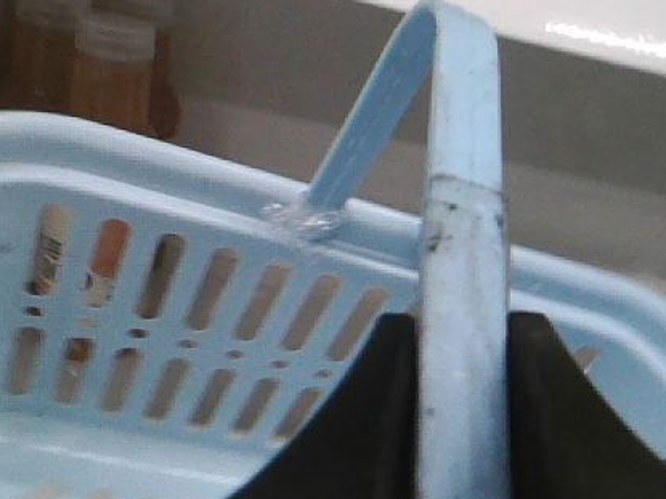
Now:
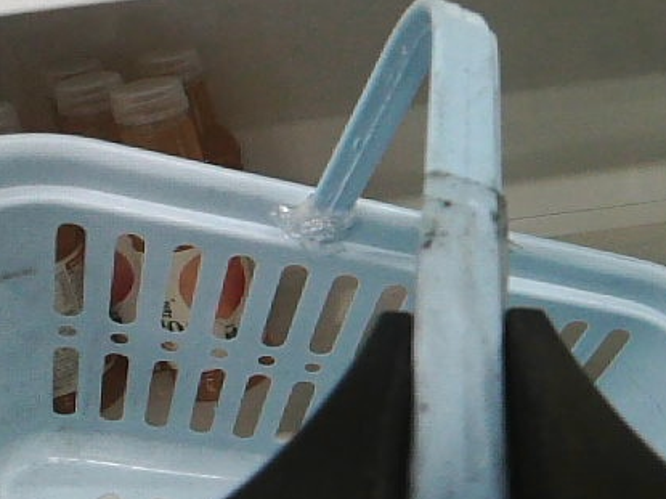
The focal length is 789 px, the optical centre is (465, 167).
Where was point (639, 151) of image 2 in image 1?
[551, 242]
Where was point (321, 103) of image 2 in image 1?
[273, 94]
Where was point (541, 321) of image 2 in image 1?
on the gripper
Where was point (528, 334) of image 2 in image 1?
on the gripper
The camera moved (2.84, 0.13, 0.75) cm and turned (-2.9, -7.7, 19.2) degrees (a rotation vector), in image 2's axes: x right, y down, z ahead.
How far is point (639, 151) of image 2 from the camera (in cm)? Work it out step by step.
Match in image 1: (551, 242)
Lens distortion: small
Corrected for the turn = (551, 242) rotated by (2.9, 7.7, -19.2) degrees = (672, 153)
Shift in x = 672 − 639 = 33 px
Pixels from centre = 672 − 465 = 207 px
Depth = (focal length × move right − pixels from centre × move ahead) ÷ shift = (789 × 2.84 − 207 × 0.75) ÷ 33 = (2240.76 − 155.25) ÷ 33 = 2085.51 ÷ 33 = 63.2 cm
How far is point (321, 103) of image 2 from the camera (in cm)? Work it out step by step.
Match in image 1: (273, 94)
Lens distortion: small
Corrected for the turn = (273, 94) rotated by (2.9, 7.7, -19.2) degrees = (361, 105)
Shift in x = 361 − 321 = 40 px
Pixels from centre = 361 − 465 = -104 px
Depth = (focal length × move right − pixels from centre × move ahead) ÷ shift = (789 × 2.84 − (-104) × 0.75) ÷ 40 = (2240.76 − (-78)) ÷ 40 = 2318.76 ÷ 40 = 58.0 cm
